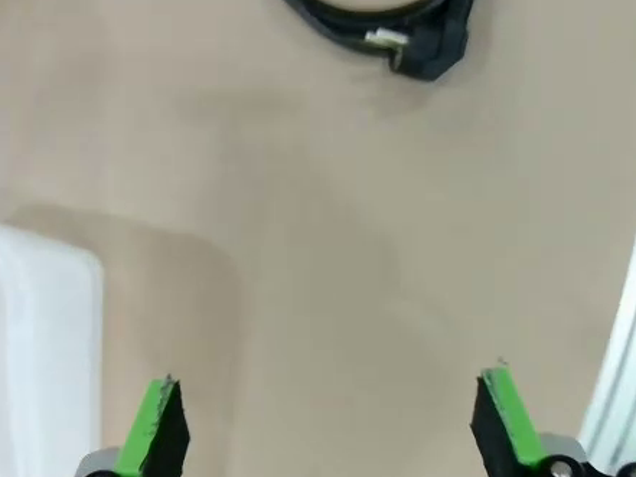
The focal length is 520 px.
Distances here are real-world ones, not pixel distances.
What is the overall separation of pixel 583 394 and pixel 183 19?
378mm

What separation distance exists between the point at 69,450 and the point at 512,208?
0.34m

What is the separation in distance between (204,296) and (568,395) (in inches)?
10.02

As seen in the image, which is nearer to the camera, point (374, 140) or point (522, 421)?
point (522, 421)

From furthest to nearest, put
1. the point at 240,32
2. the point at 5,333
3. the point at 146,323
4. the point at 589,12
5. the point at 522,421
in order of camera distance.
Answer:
the point at 5,333 → the point at 146,323 → the point at 240,32 → the point at 589,12 → the point at 522,421

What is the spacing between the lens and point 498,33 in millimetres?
301

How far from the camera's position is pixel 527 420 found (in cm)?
11.0

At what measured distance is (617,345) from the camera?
1.393ft

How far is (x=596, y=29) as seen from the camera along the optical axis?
28.5 centimetres

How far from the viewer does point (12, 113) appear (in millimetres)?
392

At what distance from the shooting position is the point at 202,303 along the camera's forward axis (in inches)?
13.99

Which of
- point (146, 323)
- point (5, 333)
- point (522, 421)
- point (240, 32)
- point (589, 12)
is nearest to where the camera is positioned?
point (522, 421)

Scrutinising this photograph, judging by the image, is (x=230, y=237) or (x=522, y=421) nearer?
(x=522, y=421)

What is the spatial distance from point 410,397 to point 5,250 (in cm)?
26.5

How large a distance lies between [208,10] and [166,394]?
301 millimetres

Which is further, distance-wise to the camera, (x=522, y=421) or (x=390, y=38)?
(x=390, y=38)

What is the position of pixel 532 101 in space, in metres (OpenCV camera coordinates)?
(0.132, -0.086, 0.298)

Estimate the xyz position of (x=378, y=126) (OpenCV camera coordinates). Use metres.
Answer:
(0.038, -0.071, 0.321)

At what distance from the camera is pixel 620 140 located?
286 millimetres

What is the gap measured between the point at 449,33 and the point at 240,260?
0.20m

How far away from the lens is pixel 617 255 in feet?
0.95

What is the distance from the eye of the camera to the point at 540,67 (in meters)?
0.30

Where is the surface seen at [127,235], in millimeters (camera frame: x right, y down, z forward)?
(-140, -3, 367)
